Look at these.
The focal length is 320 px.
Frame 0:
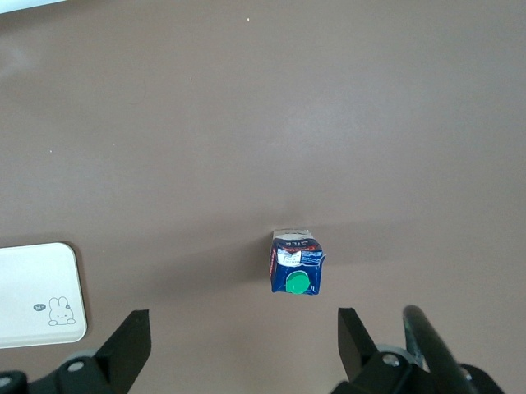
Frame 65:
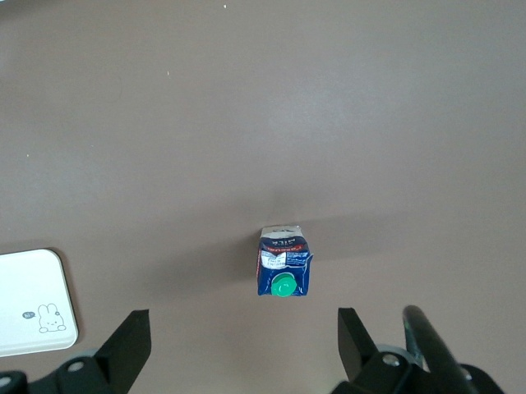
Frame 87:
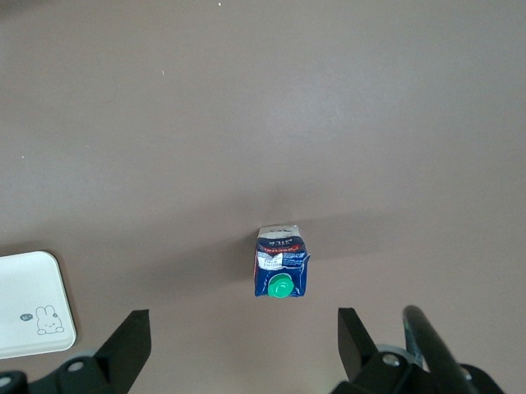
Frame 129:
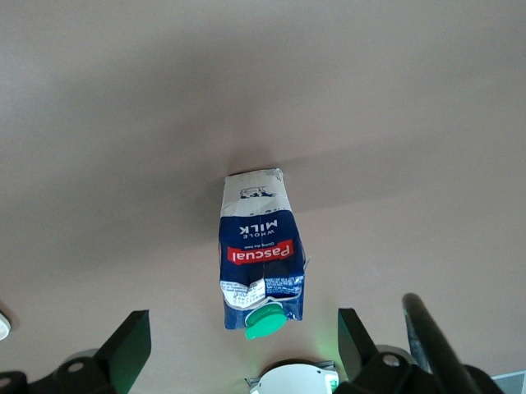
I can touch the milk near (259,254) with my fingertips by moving 8 mm right, 2 mm up and 97 mm forward.
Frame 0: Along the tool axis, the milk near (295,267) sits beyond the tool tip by 268 mm.
